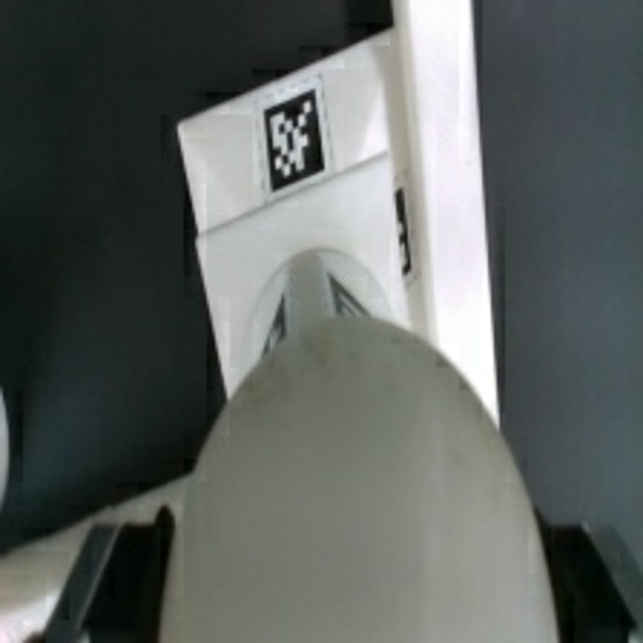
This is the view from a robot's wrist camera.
**Question:** I'm checking: the white rail at (437, 173) further than 240 millimetres from the camera? Reply YES or NO.
**Answer:** NO

**Question:** Find out if pixel (4, 90) is farther than 90 millimetres from the camera
Reply YES or NO.
**Answer:** YES

**Question:** depth of pixel (55, 515)
Use millimeters.
**Answer:** roughly 213 millimetres

